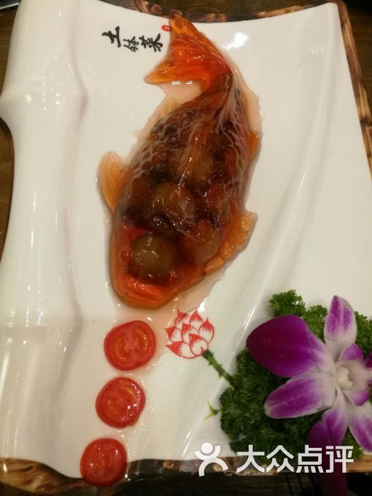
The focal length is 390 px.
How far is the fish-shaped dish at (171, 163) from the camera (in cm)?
24.2
